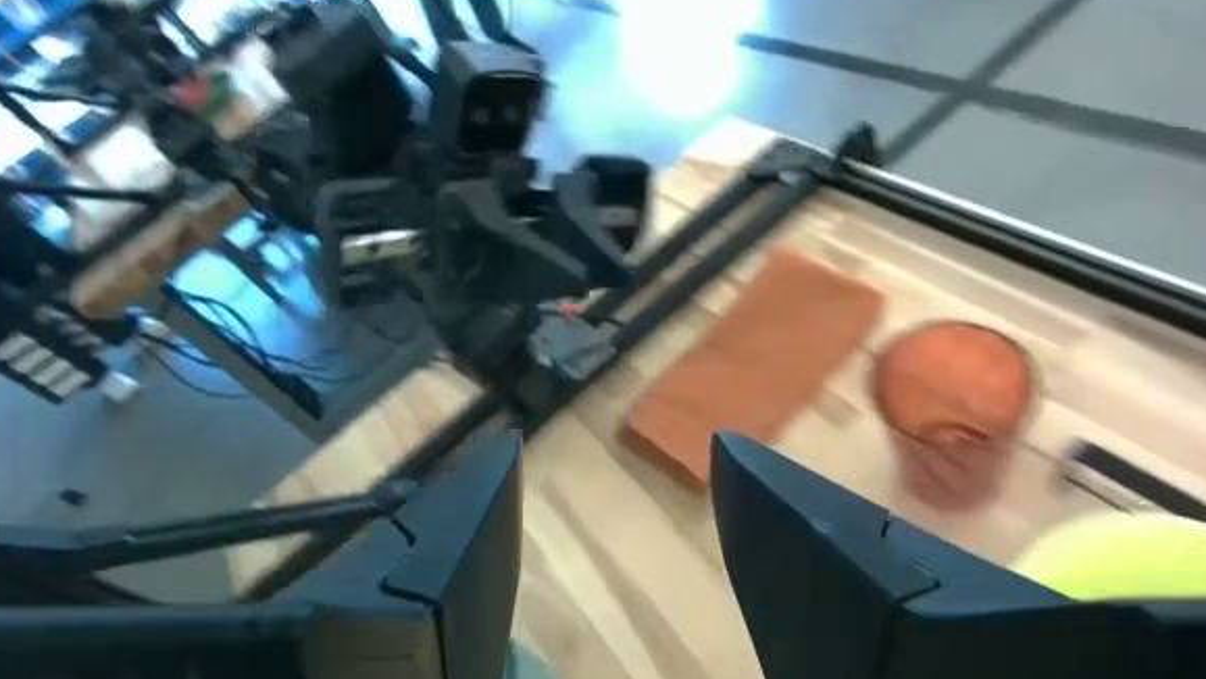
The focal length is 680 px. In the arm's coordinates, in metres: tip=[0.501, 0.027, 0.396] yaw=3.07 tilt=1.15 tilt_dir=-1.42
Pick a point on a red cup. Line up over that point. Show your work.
Red cup: pixel (955, 369)
Spot straight below the gripper: below the picture
Gap right in the picture ~ 0.114 m
Gap up in the picture ~ 0.231 m
Picture right, in the arm's axes = (cos(yaw), sin(yaw)) = (cos(3.07), sin(3.07)) = (-0.997, 0.072)
Picture up, in the arm's axes = (-sin(yaw), cos(yaw)) = (-0.072, -0.997)
Move = gap right * picture right + gap up * picture up = 0.114 * (-0.997, 0.072) + 0.231 * (-0.072, -0.997) = (-0.130, -0.222) m
Target = tip + move = (0.501, 0.027) + (-0.130, -0.222) = (0.371, -0.195) m
Length of the move = sqrt((-0.130)**2 + (-0.222)**2) = 0.257 m
Already lined up (within 0.02 m)? 0.257 >= 0.02, so no
